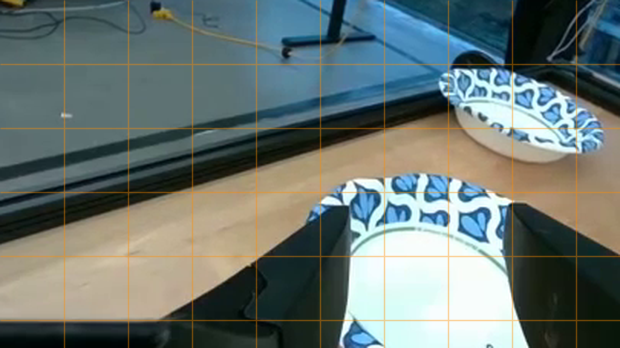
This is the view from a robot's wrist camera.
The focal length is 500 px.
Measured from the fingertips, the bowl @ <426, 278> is 8.9 in away.
